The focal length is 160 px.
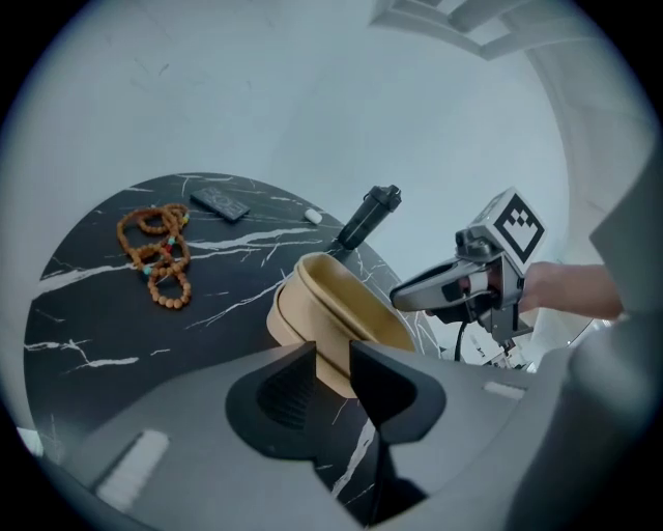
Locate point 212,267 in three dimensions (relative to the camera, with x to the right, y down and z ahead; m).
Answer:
(-0.144, 0.003, 0.163)

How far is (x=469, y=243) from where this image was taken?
153mm

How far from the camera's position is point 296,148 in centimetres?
59.2

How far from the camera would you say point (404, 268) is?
0.935 m

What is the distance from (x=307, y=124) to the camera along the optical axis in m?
0.534

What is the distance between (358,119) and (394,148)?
0.655 feet

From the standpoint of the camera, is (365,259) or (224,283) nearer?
(224,283)

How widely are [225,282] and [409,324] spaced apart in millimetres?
407

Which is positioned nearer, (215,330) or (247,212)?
(215,330)

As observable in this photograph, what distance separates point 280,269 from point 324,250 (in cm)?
14.6

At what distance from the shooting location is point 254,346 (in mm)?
136

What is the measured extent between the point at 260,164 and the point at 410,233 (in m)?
0.808

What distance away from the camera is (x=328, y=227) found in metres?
0.477

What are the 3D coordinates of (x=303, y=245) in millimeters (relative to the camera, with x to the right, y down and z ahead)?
(-60, -40, 317)

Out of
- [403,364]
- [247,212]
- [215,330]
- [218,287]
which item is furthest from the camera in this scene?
[247,212]

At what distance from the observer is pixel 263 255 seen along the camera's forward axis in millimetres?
229

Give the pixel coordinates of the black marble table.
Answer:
[93,311]

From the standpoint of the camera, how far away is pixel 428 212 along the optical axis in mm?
734
